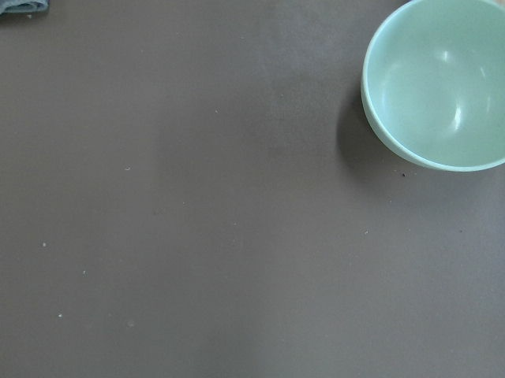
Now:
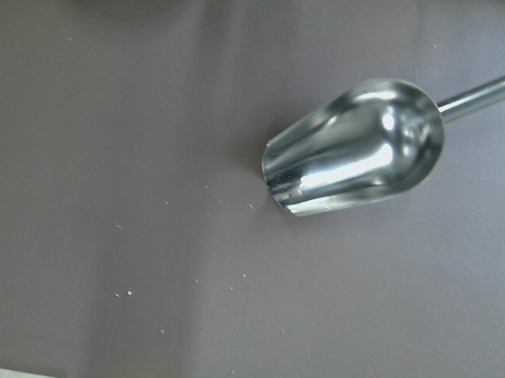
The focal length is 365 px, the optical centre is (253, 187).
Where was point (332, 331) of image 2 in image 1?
out of view
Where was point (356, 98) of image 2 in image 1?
out of view
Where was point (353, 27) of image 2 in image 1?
out of view
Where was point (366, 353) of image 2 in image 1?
out of view
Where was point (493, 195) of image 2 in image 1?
out of view
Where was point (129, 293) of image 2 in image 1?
out of view
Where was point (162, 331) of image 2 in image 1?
out of view
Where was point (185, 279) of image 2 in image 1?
out of view
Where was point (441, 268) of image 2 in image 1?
out of view
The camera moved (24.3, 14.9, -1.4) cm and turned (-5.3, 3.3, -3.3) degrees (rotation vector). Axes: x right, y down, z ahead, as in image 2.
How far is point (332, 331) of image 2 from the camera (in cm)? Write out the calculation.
Match in image 1: out of view, so can't triangulate
Depth by eye ~ 33.6 cm
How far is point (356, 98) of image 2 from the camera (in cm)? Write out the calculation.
Match in image 1: out of view, so can't triangulate
Depth by eye ~ 30.7 cm
